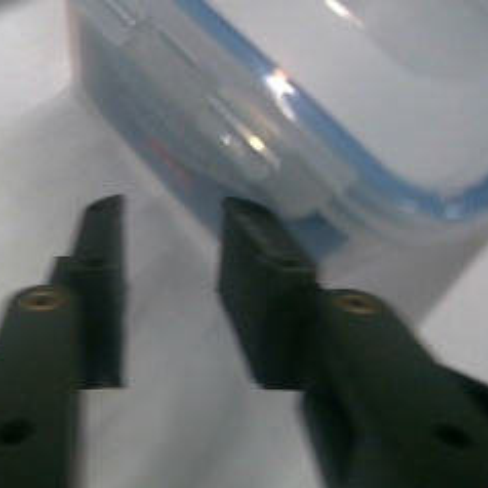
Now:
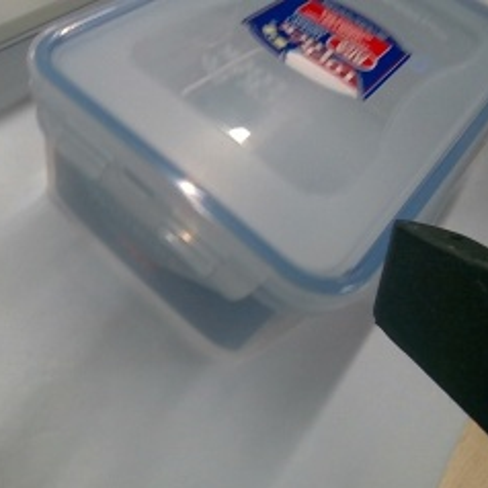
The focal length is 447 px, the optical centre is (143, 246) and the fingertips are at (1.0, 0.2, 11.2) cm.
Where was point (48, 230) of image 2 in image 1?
[68, 130]
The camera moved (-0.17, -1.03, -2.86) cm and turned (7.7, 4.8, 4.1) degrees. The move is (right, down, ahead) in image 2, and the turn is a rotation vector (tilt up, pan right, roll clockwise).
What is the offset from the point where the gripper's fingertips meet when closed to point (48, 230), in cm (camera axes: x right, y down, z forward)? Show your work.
Match in image 1: (68, 130)
Lens distortion: small
Without the rotation = (68, 130) rotated by (-7.7, -4.8, -4.1) degrees = (25, 198)
Disparity in y = 198 - 230 = -32 px
Pixels from centre = 198 - 246 = -48 px
Depth = (focal length · move down - pixels from centre · move ahead) / disparity = (447 · (-1.03) - (-48) · (-2.86)) / (-32) = (-460.41 - 137.28) / (-32) = -597.69 / (-32) = 18.7 cm
Right of the camera = (x - centre x) · depth / focal length = (48 - 143) · 18.7 / 447 = -4.0 cm
Down from the camera = (y - centre y) · depth / focal length = (230 - 246) · 18.7 / 447 = -0.7 cm
Offset = (right, down, depth) - fingertips = (-4.0, -0.7, 18.7) - (1.0, 0.2, 11.2) = (-5.0, -0.9, 7.5) cm
Would closing now pinch that exact spot? no
